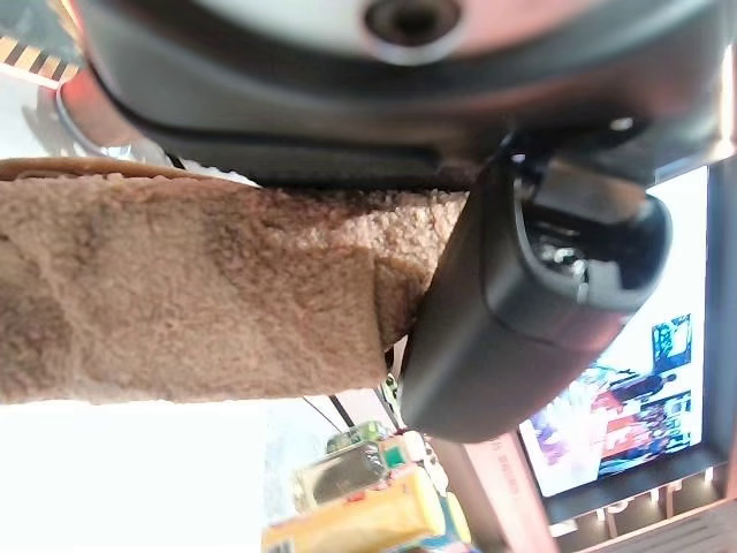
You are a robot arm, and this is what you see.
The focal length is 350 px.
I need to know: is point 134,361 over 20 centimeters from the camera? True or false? false
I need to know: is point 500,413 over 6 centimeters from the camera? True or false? true
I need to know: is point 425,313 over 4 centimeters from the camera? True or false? true
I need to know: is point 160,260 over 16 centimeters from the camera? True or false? false
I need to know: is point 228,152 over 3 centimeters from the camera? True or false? true
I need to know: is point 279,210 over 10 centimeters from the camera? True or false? false
